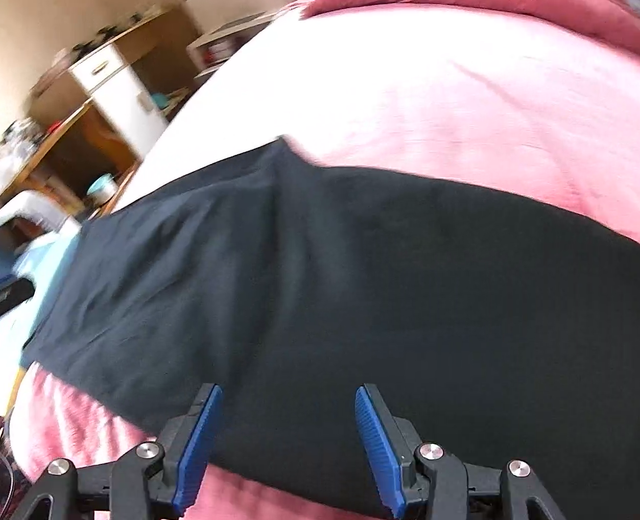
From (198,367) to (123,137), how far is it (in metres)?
1.477

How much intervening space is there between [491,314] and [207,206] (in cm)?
23.7

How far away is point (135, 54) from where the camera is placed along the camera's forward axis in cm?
140.1

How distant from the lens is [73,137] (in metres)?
1.059

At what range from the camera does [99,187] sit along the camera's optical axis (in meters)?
1.070

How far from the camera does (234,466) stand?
0.148 meters

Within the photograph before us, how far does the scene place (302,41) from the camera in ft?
1.944

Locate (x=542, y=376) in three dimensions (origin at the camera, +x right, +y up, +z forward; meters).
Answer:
(0.128, -0.058, 0.136)

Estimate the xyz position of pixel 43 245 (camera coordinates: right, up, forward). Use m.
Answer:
(-0.868, 0.086, 0.719)

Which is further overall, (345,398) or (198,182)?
(198,182)

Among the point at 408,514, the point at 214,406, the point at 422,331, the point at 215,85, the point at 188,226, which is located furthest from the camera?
the point at 215,85

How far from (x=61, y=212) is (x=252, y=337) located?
90.7cm

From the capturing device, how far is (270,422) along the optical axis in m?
0.157

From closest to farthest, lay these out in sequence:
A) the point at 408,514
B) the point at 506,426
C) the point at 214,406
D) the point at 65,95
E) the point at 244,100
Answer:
the point at 408,514 → the point at 214,406 → the point at 506,426 → the point at 244,100 → the point at 65,95

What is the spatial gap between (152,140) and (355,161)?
1.529 metres

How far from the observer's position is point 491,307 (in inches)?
6.62

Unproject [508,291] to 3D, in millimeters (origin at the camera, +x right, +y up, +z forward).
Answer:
(118, -15, 170)

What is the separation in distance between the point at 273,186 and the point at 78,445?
288 millimetres

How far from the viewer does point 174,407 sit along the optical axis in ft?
0.549

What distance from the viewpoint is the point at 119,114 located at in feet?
3.773

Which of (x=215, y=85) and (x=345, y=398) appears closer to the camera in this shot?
(x=345, y=398)

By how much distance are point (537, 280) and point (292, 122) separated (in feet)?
0.979

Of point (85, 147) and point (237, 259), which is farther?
point (85, 147)
